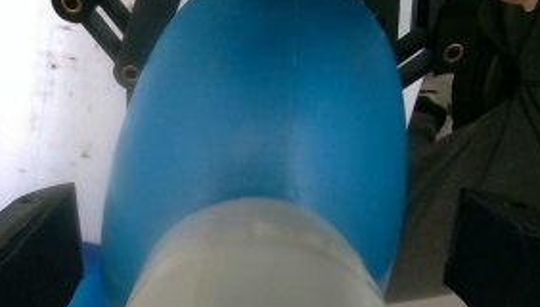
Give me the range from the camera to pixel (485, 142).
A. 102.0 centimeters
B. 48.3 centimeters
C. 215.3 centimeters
B. 48.3 centimeters
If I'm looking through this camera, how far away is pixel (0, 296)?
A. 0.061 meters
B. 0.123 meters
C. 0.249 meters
A. 0.061 meters
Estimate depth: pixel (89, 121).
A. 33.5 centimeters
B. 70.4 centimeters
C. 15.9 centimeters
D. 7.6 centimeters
A. 33.5 centimeters
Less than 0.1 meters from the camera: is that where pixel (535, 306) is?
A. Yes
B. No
A. Yes
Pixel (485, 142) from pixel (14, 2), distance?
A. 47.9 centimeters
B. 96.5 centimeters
A. 47.9 centimeters
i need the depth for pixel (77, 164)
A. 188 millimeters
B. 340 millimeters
B. 340 millimeters
